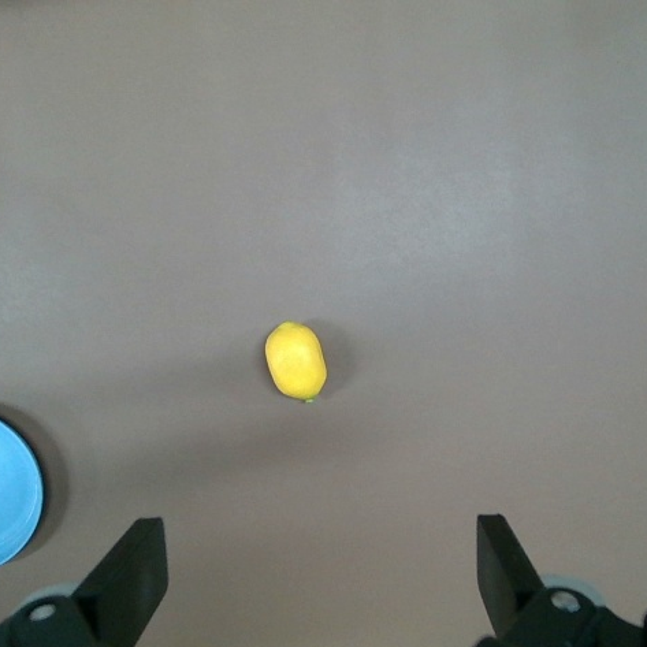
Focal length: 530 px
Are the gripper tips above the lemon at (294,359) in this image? No.
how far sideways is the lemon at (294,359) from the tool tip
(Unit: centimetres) Left 5.1cm.
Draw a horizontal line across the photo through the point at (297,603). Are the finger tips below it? No.
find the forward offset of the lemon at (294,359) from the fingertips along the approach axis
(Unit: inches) About 15.3in.
